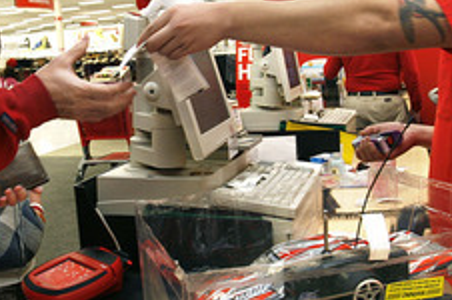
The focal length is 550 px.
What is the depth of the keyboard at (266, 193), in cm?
141.1
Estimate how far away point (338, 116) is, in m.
3.41
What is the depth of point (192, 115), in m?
1.51
